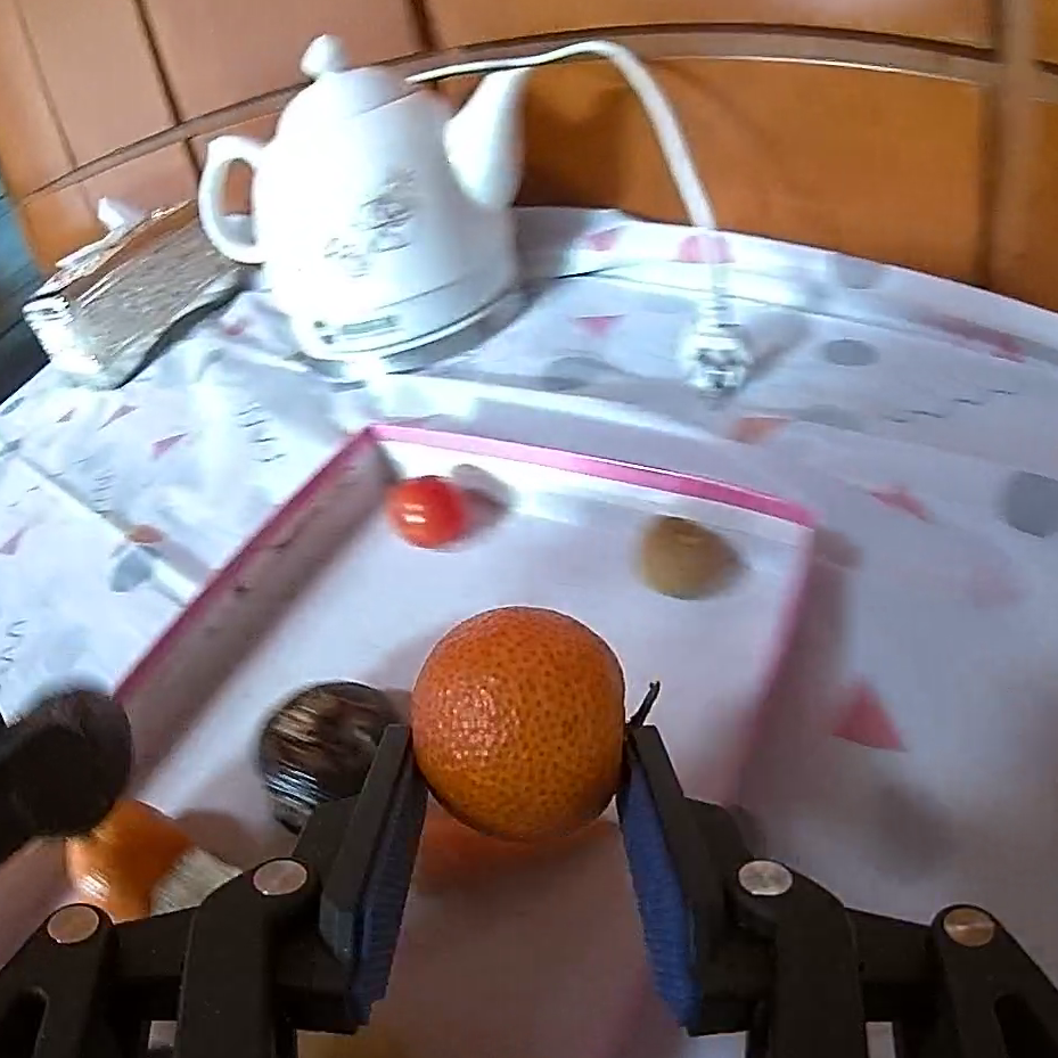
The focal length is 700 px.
For a two-finger grasp, how wide is the tomato at (423,509)?
1: 0.6 inches
2: 1.2 inches
3: 2.4 inches
4: 0.3 inches
-> 2
Not the pixel distance, the real one: how far is the tomato at (423,509) from the kiwi at (689,560)?
1: 4.0 inches
2: 5.8 inches
3: 8.4 inches
4: 12.1 inches
-> 1
